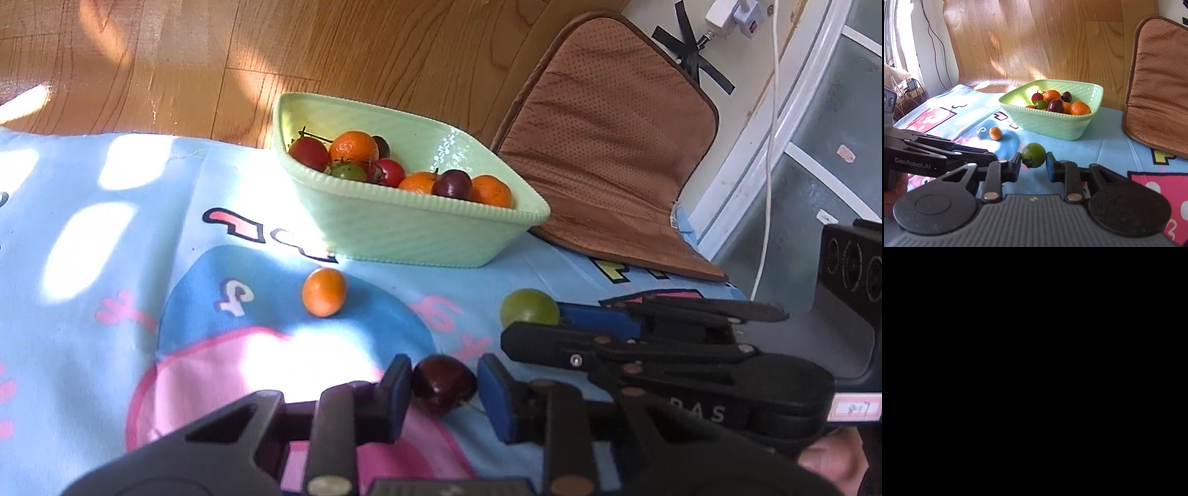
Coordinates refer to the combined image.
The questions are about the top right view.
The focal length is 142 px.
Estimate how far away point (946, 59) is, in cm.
60.7
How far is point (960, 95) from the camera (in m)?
0.475
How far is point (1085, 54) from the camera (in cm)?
29.5
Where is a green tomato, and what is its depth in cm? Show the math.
Position in the image: (1033, 154)
Endpoints: (1033, 142), (1034, 168)
Span in pixels = sqrt((1034 - 1033)^2 + (168 - 142)^2) = 26 px
Physical span ≈ 2.6 cm
Depth = focal length * physical span / span in pixels = 142 * 2.6 / 26 = 14.2 cm
